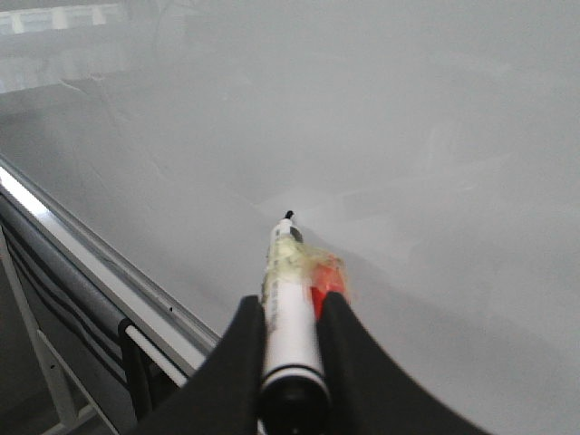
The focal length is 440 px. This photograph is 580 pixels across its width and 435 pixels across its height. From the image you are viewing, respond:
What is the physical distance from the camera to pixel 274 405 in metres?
0.09

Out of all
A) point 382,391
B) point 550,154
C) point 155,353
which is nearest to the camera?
point 382,391

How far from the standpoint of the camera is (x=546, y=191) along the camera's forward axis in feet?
0.44

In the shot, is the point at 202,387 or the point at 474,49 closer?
the point at 202,387

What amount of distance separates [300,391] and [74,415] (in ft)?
4.16

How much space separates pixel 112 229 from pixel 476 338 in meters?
0.32

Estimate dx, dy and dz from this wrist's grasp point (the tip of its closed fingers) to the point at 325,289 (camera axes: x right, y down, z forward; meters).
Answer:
(0.009, -0.008, 0.013)

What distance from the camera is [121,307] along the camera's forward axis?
1.457 ft

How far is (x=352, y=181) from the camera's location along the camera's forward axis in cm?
18.4

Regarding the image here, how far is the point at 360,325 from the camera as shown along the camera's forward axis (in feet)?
0.31

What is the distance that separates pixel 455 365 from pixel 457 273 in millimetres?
43

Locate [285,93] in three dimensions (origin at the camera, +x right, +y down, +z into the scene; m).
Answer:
(-0.003, -0.050, 0.194)

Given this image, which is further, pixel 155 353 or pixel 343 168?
pixel 155 353

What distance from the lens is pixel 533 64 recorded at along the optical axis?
0.12 m

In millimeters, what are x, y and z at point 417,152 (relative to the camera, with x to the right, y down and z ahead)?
(44, -20, 159)

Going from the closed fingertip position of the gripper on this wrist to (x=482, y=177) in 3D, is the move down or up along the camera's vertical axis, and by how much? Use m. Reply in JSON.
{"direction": "up", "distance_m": 0.042}

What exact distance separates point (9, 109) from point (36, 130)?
2.97 inches

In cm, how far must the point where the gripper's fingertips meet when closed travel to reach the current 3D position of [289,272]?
1.9

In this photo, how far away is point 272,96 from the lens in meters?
0.20

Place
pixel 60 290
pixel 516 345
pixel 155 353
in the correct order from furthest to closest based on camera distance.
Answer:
pixel 60 290
pixel 155 353
pixel 516 345

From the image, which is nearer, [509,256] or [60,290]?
[509,256]

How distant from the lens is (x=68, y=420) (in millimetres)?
1117

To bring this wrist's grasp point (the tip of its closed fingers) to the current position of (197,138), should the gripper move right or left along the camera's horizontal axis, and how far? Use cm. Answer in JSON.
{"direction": "left", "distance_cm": 5.6}

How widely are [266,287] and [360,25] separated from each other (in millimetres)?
98

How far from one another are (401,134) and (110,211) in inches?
11.84

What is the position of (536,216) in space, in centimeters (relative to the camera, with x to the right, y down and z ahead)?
(7.5, 0.3, 13.9)

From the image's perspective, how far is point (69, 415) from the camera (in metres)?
1.11
